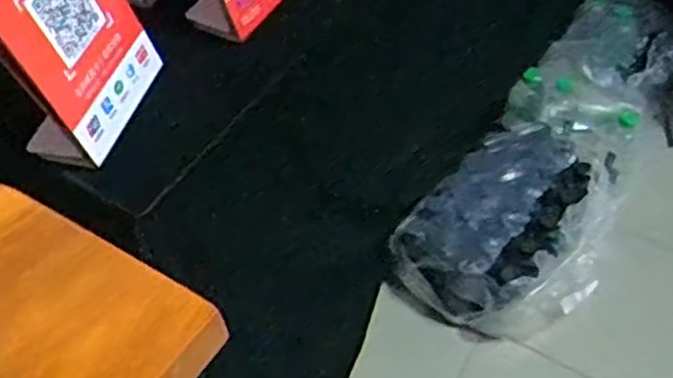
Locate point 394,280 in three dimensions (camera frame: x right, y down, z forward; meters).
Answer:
(0.097, 0.153, 1.280)

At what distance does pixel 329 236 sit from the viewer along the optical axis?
4.268 ft

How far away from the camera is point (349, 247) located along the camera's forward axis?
51.02 inches

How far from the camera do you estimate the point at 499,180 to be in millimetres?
1283

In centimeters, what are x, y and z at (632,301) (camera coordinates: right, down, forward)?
(50.1, 19.1, 129.4)

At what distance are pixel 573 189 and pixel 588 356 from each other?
270mm

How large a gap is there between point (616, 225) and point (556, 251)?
0.495 feet

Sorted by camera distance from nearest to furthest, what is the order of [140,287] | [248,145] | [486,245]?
1. [140,287]
2. [486,245]
3. [248,145]

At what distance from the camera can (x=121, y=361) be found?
0.42 metres

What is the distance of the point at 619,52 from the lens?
1.37m

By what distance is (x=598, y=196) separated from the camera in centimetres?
126.4

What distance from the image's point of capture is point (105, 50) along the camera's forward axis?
21.24 inches

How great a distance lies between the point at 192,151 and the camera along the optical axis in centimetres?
124.3

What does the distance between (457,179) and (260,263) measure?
0.38 metres

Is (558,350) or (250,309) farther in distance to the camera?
(250,309)

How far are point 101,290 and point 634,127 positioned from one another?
1.13m

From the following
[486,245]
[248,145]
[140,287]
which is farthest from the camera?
[248,145]

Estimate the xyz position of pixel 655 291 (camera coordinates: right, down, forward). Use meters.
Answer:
(0.569, 0.182, 1.363)

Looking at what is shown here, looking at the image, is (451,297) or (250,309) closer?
(451,297)

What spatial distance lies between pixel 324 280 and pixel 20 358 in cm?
90.5

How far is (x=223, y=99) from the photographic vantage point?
4.166 feet

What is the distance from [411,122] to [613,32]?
1.437 ft
